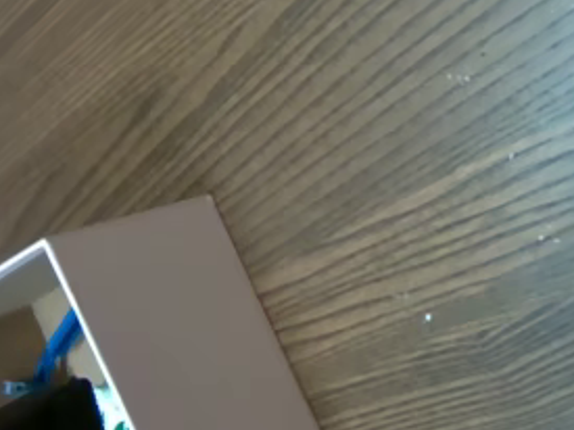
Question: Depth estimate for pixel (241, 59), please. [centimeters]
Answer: 36

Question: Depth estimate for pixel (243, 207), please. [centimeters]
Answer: 38

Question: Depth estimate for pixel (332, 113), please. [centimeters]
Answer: 34

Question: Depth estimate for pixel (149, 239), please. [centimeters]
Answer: 35

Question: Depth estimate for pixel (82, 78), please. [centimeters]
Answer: 43

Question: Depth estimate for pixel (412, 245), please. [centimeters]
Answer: 32

